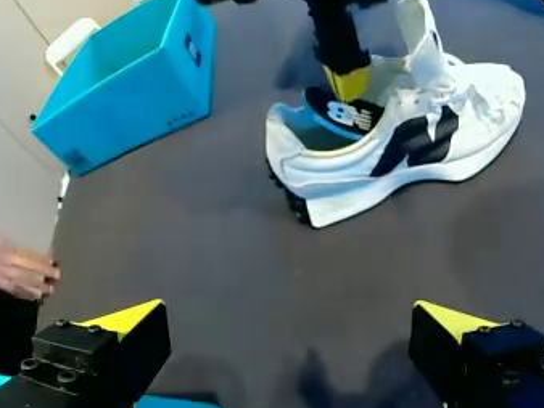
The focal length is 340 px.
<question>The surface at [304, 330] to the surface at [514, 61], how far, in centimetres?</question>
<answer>43.4</answer>
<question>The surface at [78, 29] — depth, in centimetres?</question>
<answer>189.6</answer>
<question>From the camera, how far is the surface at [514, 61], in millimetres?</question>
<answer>350</answer>
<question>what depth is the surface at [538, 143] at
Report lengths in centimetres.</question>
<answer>28.3</answer>
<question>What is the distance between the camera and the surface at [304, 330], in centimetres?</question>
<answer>28.9</answer>
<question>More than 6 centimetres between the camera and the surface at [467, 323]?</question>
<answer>yes</answer>
